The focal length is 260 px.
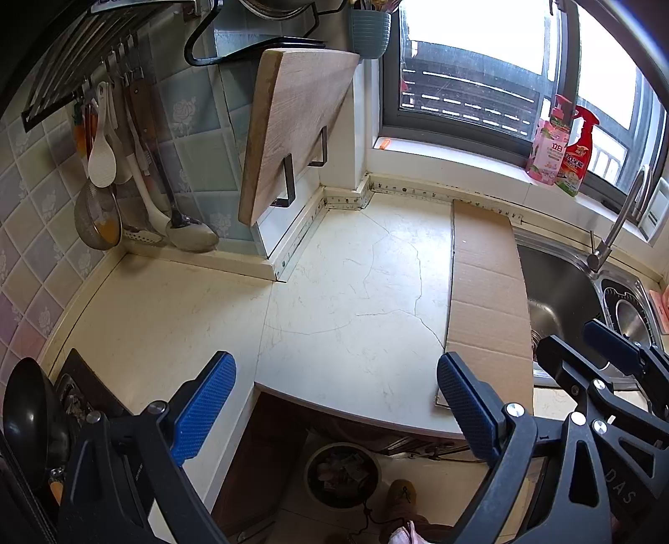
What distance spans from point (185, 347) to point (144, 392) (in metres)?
0.113

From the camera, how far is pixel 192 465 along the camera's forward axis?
0.817 ft

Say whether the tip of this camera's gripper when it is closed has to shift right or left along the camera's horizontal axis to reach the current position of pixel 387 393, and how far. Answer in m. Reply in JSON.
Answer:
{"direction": "right", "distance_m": 0.072}

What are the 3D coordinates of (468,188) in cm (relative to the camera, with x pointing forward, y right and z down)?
(56.7, 34.7, -24.3)

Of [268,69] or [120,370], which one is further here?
[120,370]

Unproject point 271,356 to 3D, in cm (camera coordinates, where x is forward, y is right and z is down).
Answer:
(35.9, -9.0, 10.7)

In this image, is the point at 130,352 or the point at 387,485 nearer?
the point at 130,352

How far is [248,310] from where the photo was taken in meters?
0.413

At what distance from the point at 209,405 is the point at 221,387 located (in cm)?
1.3

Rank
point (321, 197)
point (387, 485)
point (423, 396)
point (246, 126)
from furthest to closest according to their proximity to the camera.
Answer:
1. point (387, 485)
2. point (321, 197)
3. point (423, 396)
4. point (246, 126)

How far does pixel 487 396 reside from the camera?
0.073 metres

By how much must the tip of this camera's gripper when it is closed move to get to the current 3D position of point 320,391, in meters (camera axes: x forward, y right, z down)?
(0.192, -0.017, 0.108)

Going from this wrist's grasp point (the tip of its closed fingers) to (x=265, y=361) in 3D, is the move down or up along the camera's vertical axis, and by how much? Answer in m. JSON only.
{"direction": "down", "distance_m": 0.078}

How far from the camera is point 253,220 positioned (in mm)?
322

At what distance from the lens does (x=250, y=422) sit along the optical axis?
35.1 cm

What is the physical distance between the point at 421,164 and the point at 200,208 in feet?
1.661

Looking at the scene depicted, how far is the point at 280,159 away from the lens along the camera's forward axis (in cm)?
29.3

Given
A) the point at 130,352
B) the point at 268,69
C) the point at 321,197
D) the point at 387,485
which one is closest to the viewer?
the point at 268,69

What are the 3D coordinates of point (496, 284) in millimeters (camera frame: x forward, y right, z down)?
(410, 302, 3)

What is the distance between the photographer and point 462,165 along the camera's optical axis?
1.740 feet

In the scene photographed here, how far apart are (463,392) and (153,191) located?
0.459m

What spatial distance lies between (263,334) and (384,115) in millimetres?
660

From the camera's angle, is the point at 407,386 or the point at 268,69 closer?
the point at 268,69

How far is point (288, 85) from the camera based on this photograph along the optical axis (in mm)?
195

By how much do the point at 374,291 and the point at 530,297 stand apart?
543 mm

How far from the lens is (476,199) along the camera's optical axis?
0.568 m

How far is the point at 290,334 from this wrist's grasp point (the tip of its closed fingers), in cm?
26.3
